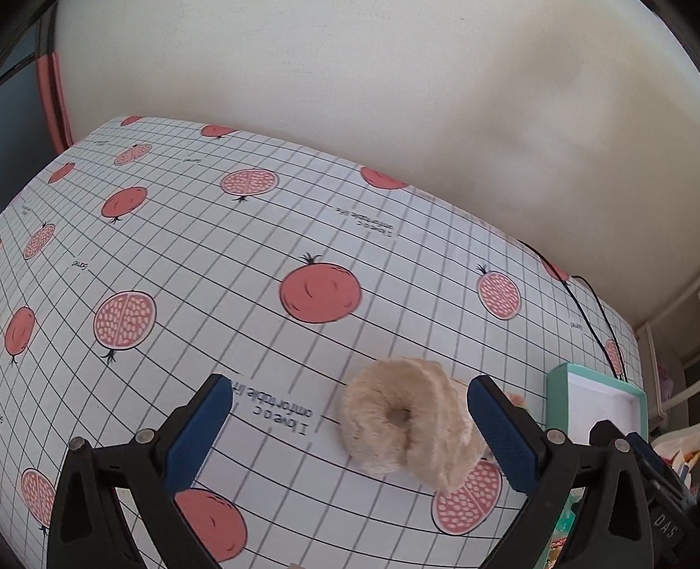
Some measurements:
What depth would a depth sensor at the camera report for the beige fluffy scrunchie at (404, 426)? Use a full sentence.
The distance from the camera to the beige fluffy scrunchie at (404, 426) is 15.7 cm.
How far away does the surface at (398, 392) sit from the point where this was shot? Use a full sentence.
The image puts the surface at (398, 392) at a depth of 16.6 cm.
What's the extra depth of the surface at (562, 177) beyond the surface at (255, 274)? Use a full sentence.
The surface at (562, 177) is farther from the camera than the surface at (255, 274) by 7.4 cm.
